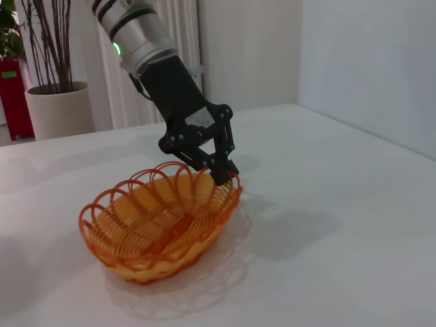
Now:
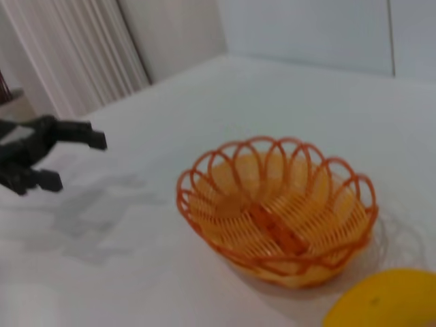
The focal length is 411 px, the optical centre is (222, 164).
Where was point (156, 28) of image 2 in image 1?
[228, 62]
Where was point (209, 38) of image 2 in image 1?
[277, 85]
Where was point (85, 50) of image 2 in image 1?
hidden
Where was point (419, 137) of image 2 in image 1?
out of view
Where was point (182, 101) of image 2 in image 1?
[243, 135]
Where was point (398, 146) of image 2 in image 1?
out of view
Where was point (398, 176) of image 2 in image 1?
out of view
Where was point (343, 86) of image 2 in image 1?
[410, 167]
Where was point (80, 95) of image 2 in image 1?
[139, 102]
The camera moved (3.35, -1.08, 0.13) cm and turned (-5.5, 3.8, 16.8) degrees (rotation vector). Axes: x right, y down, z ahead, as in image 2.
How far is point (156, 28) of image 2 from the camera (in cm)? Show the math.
Match in image 1: (228, 62)
Lens distortion: small
Corrected for the turn = (228, 62) rotated by (5.5, -3.8, -16.8) degrees = (164, 26)
Parallax in x = 164 - 156 = 8 px, too small to triangulate
Estimated depth ≈ 173.3 cm
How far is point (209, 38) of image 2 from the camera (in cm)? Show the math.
Match in image 1: (277, 85)
Lens distortion: small
Corrected for the turn = (277, 85) rotated by (5.5, -3.8, -16.8) degrees = (219, 35)
Parallax in x = 219 - 209 = 10 px
Pixels from centre = 219 - 222 = -3 px
Depth = (focal length · move right - pixels from centre · move ahead) / parallax = (411 · 3.35 - (-3) · 0.13) / 10 = (1376.85 - (-0.39)) / 10 = 1377.24 / 10 = 137.7 cm
